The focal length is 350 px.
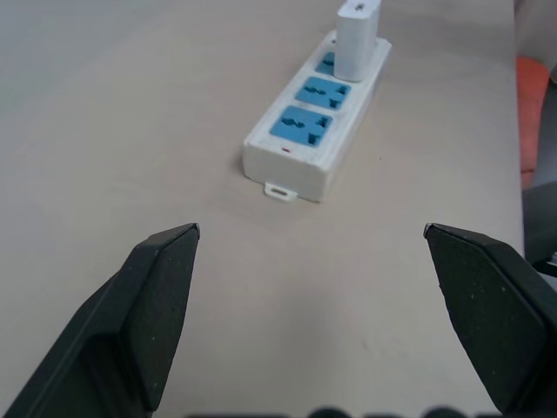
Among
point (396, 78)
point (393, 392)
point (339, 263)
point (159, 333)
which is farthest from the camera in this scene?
point (396, 78)

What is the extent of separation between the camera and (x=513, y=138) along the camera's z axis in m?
0.267

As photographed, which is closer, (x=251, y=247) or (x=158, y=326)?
(x=158, y=326)

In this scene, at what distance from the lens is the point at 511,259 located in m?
0.071

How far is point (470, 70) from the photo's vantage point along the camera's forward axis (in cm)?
32.2

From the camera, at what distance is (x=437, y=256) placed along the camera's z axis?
9.7 cm

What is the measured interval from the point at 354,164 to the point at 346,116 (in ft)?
0.117

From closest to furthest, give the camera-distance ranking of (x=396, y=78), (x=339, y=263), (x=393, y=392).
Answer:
(x=393, y=392)
(x=339, y=263)
(x=396, y=78)

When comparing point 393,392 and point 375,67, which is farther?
point 375,67

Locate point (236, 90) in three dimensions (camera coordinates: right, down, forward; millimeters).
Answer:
(-36, -103, 295)

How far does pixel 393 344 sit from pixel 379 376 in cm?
1.7

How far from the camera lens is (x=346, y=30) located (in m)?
0.228

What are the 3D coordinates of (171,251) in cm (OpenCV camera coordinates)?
(-2.5, 0.9, 8.0)

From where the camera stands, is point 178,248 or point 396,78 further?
point 396,78

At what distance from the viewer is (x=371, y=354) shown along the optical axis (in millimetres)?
165

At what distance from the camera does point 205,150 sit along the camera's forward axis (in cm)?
25.1

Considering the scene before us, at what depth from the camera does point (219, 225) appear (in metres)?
0.212

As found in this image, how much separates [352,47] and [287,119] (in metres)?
0.069

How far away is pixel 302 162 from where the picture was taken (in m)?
0.204

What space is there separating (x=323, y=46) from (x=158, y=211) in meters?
0.189

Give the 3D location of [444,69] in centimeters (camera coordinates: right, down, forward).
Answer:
(15.6, -13.3, 32.2)

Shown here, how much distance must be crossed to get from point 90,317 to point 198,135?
0.216 m
